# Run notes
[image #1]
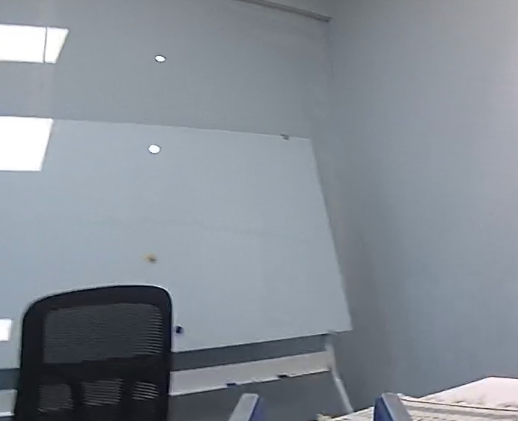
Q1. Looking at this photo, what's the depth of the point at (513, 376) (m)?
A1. 1.83 meters

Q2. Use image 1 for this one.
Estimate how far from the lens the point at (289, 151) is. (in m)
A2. 2.58 meters

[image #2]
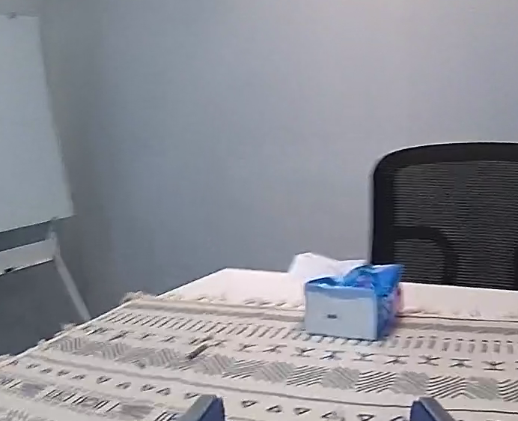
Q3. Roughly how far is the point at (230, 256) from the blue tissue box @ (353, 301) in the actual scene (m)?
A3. 1.41 meters

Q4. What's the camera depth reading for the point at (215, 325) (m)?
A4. 0.84 meters

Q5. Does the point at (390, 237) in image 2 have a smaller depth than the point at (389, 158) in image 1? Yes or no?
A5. yes

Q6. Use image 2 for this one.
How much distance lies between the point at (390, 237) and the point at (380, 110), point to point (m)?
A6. 0.79 meters

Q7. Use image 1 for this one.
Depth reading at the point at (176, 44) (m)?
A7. 2.54 meters

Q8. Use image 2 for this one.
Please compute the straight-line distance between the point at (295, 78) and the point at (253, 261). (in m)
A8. 0.68 meters

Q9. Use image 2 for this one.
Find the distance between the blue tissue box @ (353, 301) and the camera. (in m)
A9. 0.73 meters

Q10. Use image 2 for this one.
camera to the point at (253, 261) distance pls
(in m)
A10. 2.07 meters

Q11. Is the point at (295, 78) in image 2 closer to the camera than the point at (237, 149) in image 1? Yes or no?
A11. yes

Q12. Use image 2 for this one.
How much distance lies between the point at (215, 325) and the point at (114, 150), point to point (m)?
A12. 1.66 meters

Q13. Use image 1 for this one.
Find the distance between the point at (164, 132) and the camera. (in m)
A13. 2.33 meters

